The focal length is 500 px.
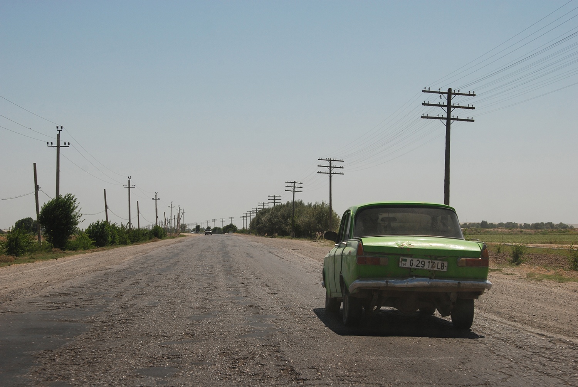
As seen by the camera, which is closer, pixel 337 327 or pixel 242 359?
pixel 242 359

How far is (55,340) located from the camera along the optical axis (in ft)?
19.8

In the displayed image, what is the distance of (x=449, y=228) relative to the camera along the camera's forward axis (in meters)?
7.47

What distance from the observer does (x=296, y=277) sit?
14.9 metres

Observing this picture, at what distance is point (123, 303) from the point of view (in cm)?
918

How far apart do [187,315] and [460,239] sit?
4.29m

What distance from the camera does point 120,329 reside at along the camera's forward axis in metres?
6.71

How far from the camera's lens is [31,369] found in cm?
473

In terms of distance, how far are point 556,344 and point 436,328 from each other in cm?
164

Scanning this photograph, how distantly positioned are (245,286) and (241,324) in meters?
4.98

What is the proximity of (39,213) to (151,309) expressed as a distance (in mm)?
30391

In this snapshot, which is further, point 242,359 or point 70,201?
point 70,201

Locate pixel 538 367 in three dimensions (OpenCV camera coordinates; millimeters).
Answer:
(2436, 1700, 4891)

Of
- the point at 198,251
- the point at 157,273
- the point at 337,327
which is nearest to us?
the point at 337,327

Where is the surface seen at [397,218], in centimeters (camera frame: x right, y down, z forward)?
(161, 37, 749)

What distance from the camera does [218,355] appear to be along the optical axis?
5277 mm

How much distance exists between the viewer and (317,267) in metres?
19.4

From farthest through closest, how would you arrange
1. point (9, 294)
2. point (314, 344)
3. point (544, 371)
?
point (9, 294)
point (314, 344)
point (544, 371)

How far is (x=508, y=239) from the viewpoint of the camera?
71500 millimetres

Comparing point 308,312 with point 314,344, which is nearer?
point 314,344

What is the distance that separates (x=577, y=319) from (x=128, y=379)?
22.7ft

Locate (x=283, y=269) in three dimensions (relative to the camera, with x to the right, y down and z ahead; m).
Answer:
(-0.20, 2.71, 17.95)

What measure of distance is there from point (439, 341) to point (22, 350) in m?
4.82
